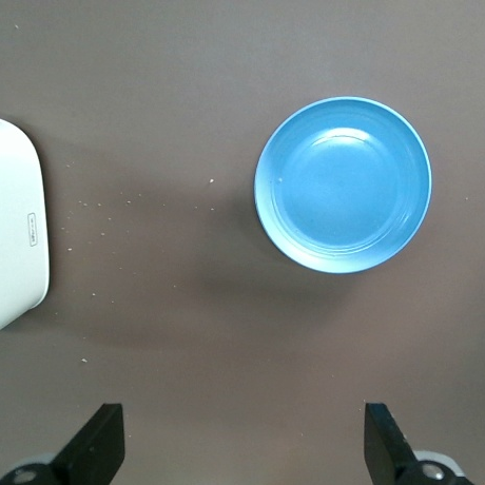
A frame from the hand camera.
To bring the tool in line with the blue plate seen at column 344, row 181, nudge it right.
In the gripper frame, the vertical correction needed to align with the blue plate is 12.2 centimeters up.
Looking down the gripper's axis, the fingertips are behind the blue plate by 32.0 centimeters.
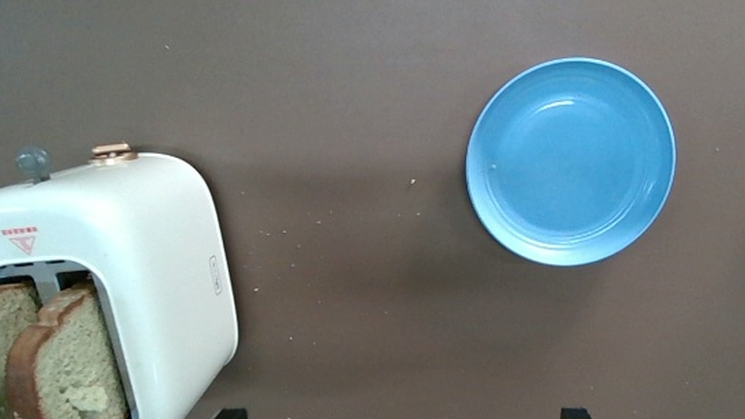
To bring the tool in line with the blue plate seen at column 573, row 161, nudge it right.
In the gripper frame, the vertical correction needed to align with the blue plate is 8.7 centimeters up.
Looking down the gripper's axis, the fingertips are behind the blue plate by 35.6 centimeters.
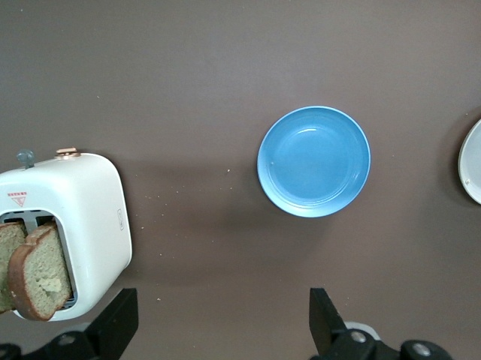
To bring the tool in line with the blue plate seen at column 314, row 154, nudge it right.
In the gripper frame, the vertical correction needed to align with the toaster is 3.5 centimeters up.
Looking down the gripper's axis, the fingertips are behind the toaster by 22.3 centimeters.
